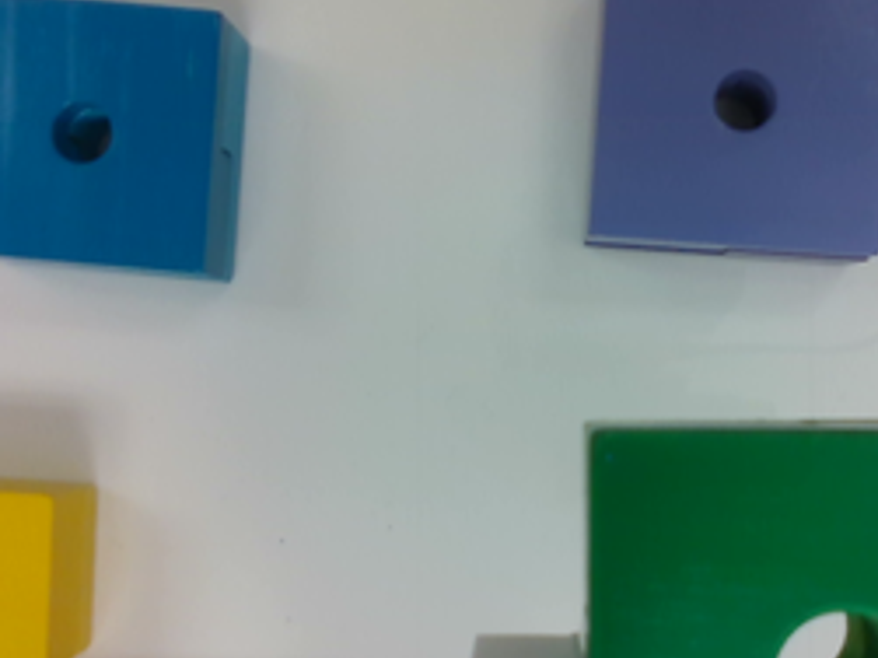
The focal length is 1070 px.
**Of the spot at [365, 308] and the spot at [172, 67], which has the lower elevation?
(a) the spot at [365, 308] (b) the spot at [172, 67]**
a

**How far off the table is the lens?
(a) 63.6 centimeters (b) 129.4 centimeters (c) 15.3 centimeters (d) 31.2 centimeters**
d

